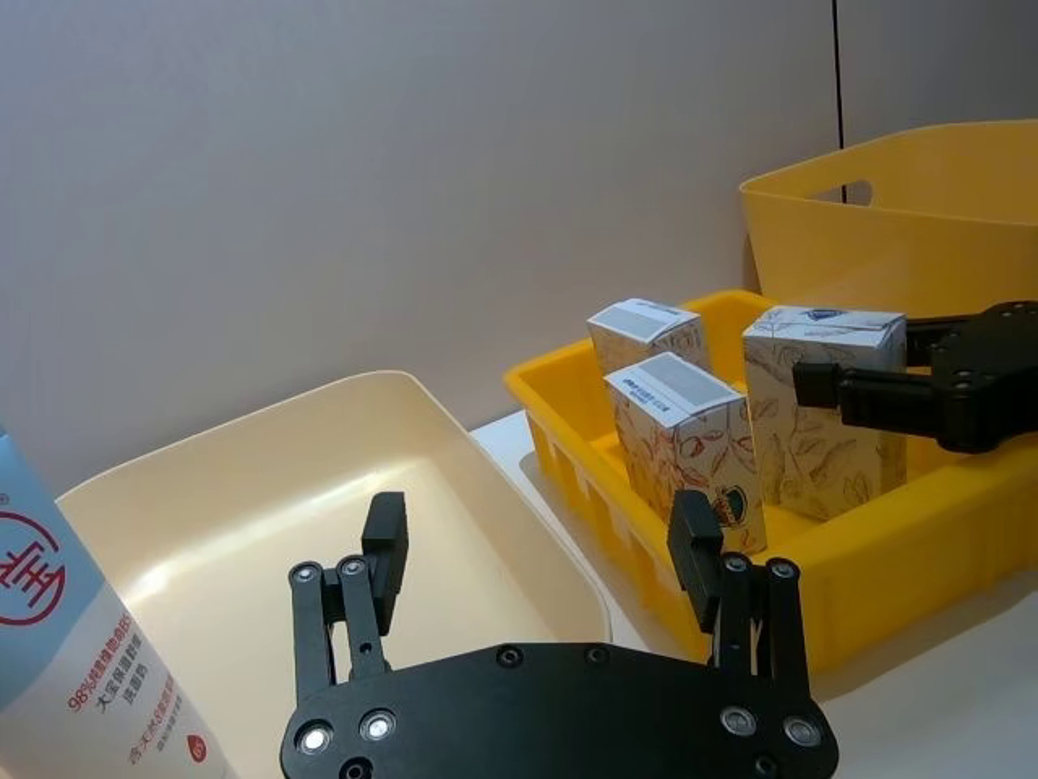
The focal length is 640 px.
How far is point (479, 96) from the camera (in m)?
0.438
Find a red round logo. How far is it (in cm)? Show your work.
Location: (30, 563)
Edge pixels: (32, 521), (32, 624)
Apparent size = 624 - 521 = 103 px
Actual size: about 3.3 cm
Depth = focal length * actual size / apparent size = 640 * 3.3 / 103 = 20.5 cm
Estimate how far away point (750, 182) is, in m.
0.526
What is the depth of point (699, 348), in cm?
33.6
